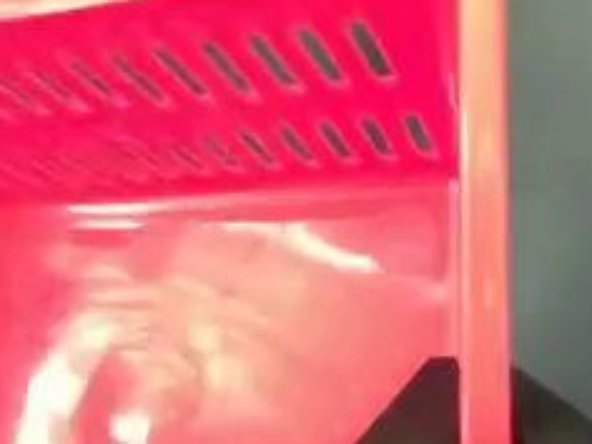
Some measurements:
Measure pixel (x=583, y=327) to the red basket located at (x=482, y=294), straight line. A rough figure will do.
Around 8 centimeters, point to point.

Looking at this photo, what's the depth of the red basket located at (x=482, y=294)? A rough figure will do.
8 centimeters.

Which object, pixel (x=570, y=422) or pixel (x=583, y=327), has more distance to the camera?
Pixel (x=583, y=327).

